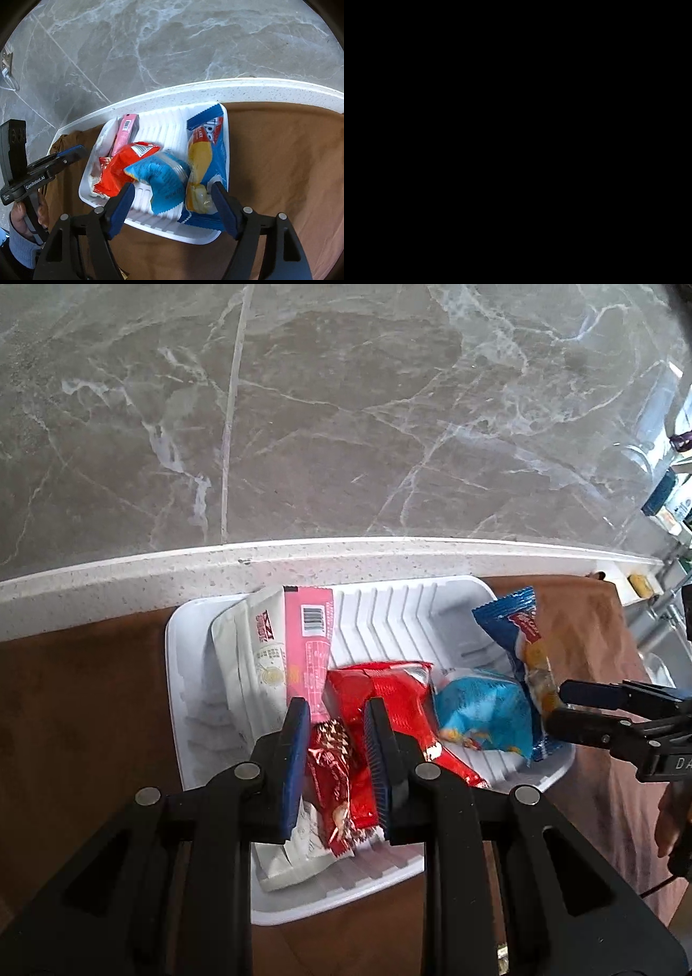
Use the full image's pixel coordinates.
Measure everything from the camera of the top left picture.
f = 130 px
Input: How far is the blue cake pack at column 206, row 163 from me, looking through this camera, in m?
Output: The camera sees the blue cake pack at column 206, row 163 at a depth of 0.133 m.
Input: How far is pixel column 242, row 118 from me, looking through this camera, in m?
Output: The camera sees pixel column 242, row 118 at a depth of 0.186 m.
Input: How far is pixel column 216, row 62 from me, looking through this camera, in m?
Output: The camera sees pixel column 216, row 62 at a depth of 0.149 m.
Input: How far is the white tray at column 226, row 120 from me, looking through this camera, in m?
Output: The camera sees the white tray at column 226, row 120 at a depth of 0.171 m.
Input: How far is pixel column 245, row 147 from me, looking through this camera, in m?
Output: The camera sees pixel column 245, row 147 at a depth of 0.168 m.
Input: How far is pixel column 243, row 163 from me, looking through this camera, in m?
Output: The camera sees pixel column 243, row 163 at a depth of 0.160 m.
